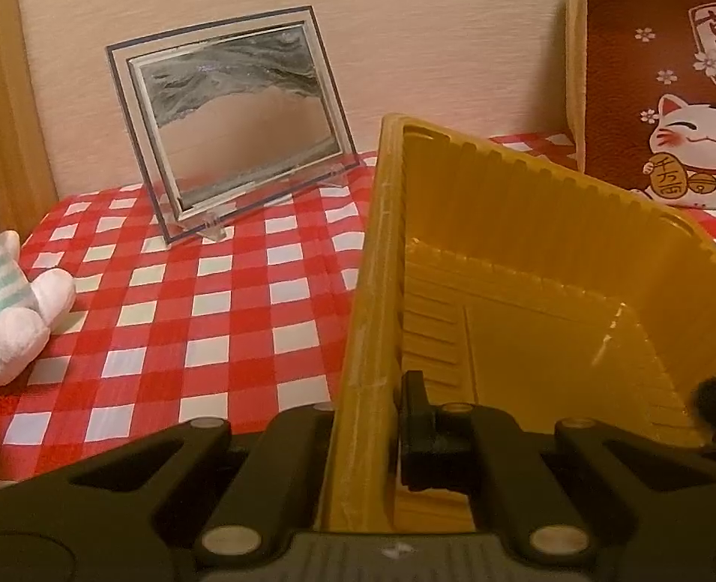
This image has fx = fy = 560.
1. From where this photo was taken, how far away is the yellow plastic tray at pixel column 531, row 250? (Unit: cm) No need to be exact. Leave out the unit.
31
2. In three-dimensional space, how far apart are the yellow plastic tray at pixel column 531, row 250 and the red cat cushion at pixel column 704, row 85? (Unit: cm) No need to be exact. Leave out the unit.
25
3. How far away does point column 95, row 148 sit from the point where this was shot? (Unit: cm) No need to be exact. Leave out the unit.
59
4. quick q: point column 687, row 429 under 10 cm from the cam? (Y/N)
N
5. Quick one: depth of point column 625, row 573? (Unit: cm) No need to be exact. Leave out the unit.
5
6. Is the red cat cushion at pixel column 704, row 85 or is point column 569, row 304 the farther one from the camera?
red cat cushion at pixel column 704, row 85
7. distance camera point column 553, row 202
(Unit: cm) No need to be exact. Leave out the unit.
30
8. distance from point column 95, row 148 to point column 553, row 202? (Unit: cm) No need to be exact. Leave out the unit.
52
